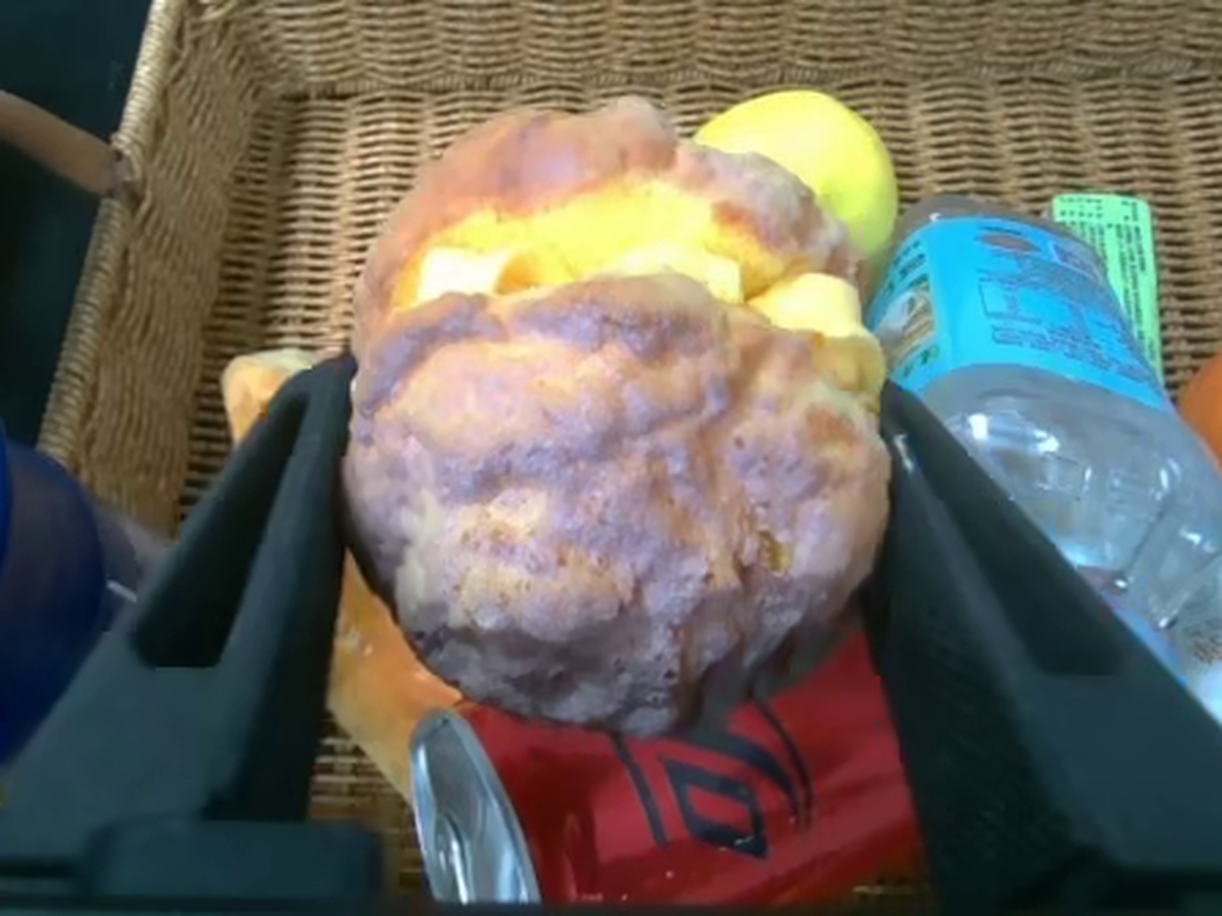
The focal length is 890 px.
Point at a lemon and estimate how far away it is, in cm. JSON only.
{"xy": [794, 127], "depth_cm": 23.9}
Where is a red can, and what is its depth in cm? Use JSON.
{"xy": [753, 810], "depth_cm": 15.8}
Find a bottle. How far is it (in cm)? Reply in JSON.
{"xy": [996, 318], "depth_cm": 19.0}
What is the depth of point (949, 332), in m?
0.19
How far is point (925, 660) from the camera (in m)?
0.10
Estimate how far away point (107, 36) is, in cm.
38.1
